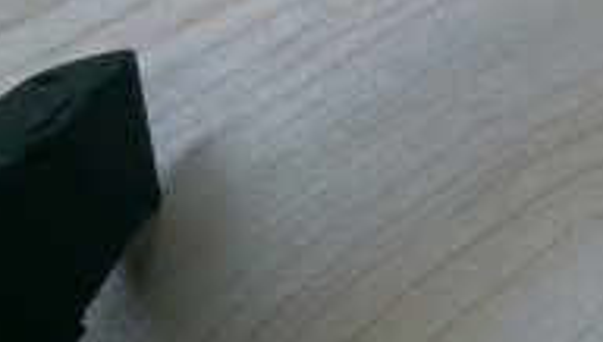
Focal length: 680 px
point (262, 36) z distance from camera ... 0.112 metres
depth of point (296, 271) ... 0.102 metres
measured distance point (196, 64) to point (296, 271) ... 0.037 metres
